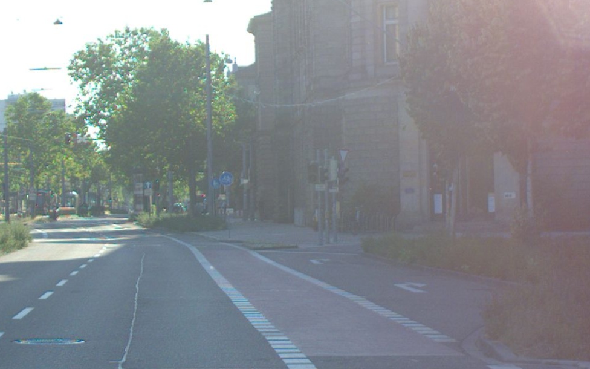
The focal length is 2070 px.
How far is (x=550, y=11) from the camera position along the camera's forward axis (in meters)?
47.1

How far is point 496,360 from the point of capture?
19745 millimetres

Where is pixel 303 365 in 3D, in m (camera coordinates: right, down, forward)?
(0.08, 1.65, 19.04)

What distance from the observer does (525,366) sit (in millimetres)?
18888

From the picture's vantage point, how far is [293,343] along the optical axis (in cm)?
2220

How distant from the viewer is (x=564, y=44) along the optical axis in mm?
47022

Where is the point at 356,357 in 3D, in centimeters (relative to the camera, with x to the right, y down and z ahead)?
(60, 168, 2024)

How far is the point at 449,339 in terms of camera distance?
22.8 meters

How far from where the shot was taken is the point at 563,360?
19.3m

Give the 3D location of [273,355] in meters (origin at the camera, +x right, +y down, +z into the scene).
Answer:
(-0.21, 1.66, 20.20)

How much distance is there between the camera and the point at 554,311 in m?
21.9

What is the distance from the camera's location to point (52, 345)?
70.5 feet
